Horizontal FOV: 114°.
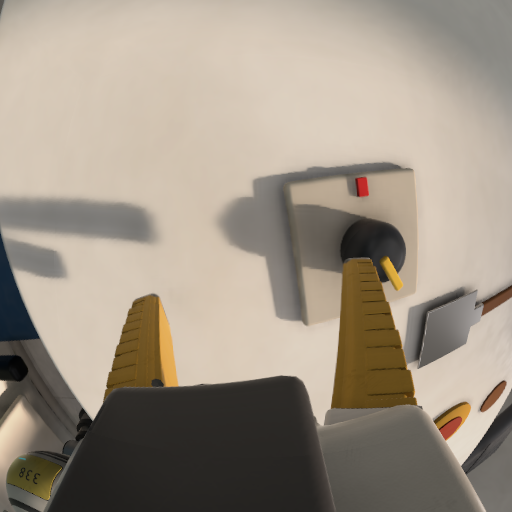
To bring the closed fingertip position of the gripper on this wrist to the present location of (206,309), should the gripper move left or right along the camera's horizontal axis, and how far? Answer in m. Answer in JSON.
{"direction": "left", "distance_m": 0.042}

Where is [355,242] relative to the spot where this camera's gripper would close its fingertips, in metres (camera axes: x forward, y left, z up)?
(0.017, -0.078, 0.037)

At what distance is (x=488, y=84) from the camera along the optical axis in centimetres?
18.6

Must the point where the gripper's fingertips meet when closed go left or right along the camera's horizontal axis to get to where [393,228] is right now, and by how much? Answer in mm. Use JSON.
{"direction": "right", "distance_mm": 109}

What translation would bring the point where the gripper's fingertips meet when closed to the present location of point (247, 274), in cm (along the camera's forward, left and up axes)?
(5.1, 0.5, 1.1)

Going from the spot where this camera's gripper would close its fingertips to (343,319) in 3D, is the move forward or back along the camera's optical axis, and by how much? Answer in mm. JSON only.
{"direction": "back", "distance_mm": 68}

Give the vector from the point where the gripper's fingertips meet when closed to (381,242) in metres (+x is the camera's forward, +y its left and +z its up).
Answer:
(0.007, -0.095, 0.037)

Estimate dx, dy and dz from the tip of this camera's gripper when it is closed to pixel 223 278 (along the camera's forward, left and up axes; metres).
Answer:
(0.049, 0.025, 0.007)

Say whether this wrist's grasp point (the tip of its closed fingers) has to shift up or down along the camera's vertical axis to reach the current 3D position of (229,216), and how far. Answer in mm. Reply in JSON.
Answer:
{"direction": "up", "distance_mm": 58}

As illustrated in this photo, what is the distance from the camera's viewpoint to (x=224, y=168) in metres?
0.193

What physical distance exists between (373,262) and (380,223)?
31 millimetres

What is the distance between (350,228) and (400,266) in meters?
0.052

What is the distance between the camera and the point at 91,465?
0.019 metres

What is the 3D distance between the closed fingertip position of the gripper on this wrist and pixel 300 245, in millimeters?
63

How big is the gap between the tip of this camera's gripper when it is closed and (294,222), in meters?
0.069

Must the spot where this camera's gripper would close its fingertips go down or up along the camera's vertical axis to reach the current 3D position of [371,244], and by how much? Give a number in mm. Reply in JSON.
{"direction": "up", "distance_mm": 35}

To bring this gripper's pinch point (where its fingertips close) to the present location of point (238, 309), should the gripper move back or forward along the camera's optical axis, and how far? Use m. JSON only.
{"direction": "forward", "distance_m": 0.059}

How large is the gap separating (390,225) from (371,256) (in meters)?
0.031

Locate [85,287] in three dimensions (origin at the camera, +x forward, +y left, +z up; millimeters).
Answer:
(205, 161, -30)

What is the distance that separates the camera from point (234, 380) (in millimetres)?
248
